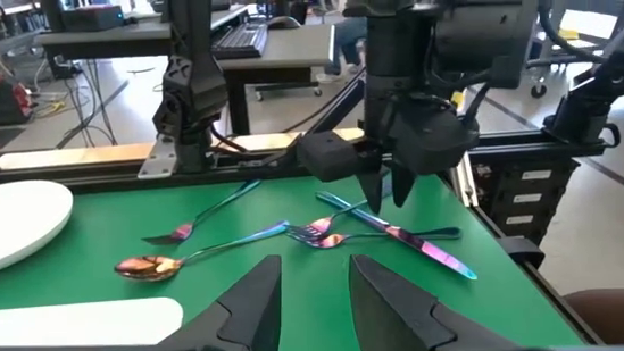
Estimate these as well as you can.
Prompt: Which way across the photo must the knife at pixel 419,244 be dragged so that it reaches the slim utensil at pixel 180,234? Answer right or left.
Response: left

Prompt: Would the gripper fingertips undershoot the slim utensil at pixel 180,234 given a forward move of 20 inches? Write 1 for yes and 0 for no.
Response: 0

